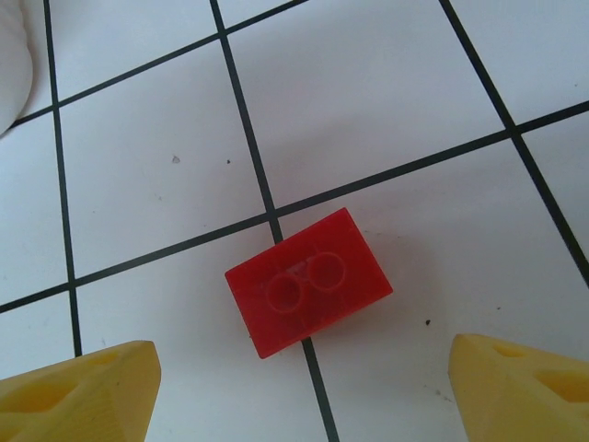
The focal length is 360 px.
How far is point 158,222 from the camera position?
164mm

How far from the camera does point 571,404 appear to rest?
0.194 ft

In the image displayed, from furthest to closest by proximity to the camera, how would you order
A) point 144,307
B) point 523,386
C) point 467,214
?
point 144,307, point 467,214, point 523,386

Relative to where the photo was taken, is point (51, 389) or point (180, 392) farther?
point (180, 392)

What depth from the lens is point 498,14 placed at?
0.497ft

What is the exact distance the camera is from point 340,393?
0.13m

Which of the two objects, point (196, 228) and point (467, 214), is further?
point (196, 228)

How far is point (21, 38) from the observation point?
196 mm

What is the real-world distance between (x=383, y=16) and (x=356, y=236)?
0.361ft

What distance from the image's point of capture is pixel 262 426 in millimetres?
134

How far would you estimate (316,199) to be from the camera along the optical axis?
0.492 feet

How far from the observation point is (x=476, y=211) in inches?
5.30

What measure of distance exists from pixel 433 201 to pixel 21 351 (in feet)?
0.63

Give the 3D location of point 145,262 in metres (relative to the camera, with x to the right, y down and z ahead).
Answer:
(-0.066, 0.017, 0.161)

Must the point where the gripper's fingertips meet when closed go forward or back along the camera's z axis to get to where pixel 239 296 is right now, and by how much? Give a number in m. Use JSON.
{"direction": "forward", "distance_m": 0.030}

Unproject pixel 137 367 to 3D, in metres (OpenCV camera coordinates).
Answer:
(-0.036, 0.033, 0.083)

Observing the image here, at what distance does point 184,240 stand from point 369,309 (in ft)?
0.27

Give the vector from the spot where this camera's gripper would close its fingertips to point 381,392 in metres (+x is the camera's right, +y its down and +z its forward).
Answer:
(0.029, 0.025, 0.034)

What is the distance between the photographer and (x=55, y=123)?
193mm

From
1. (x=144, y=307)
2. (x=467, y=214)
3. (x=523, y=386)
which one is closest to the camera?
(x=523, y=386)

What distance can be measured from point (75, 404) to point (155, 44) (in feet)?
0.60

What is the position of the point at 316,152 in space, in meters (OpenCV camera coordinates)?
(0.009, -0.031, 0.155)

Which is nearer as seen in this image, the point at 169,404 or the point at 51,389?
the point at 51,389

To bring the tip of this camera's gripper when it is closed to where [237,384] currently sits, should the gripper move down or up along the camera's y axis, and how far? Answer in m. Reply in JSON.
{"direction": "down", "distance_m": 0.027}

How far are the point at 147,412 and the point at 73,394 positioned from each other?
0.092 ft

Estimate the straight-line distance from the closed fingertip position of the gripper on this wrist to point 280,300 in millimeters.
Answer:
29

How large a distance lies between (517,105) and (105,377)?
162 millimetres
